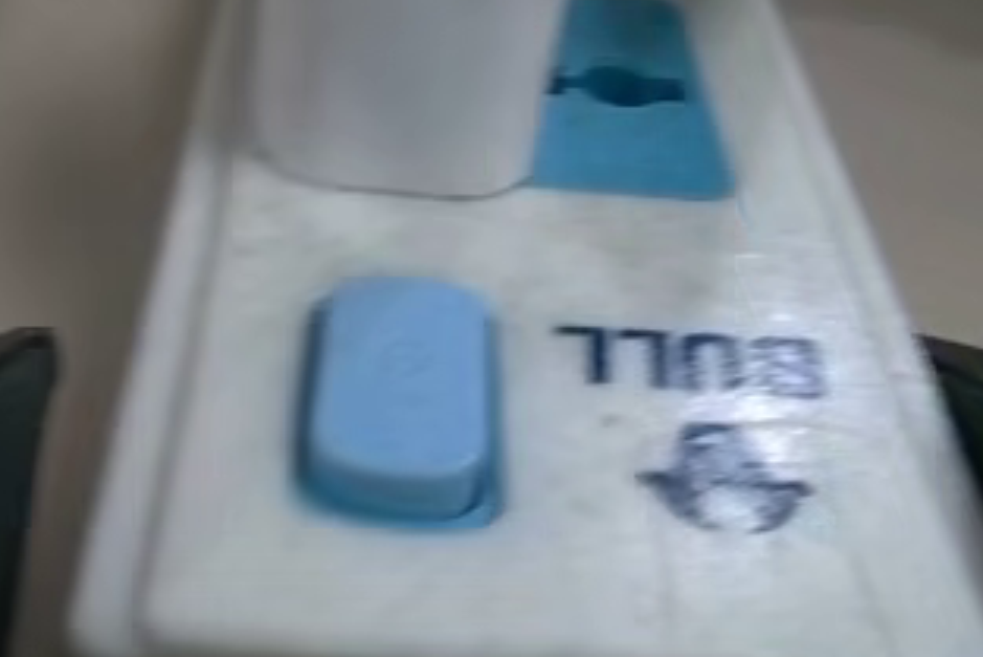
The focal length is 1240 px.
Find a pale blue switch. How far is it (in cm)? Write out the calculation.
Location: (400, 369)
Endpoints: (303, 402), (494, 402)
Size in the image = 494 - 303 = 191 px
Real size ≈ 1.3 cm
Depth = focal length × real size / size in the image = 1240 × 1.3 / 191 = 8.4 cm
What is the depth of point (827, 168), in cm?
11.1
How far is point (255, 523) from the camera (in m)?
0.078
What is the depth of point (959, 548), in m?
0.079
